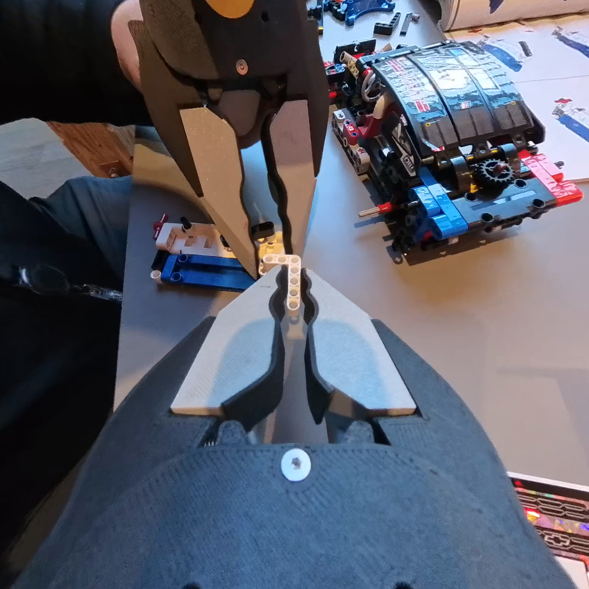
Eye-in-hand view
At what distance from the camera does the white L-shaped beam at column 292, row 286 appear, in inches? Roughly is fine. 6 in
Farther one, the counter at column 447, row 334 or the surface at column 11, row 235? the surface at column 11, row 235
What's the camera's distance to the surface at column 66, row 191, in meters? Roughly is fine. 0.36 m
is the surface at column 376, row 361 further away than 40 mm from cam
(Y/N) Y
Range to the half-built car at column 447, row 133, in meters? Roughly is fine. 0.15 m
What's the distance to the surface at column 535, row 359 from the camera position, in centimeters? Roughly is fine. 15 cm
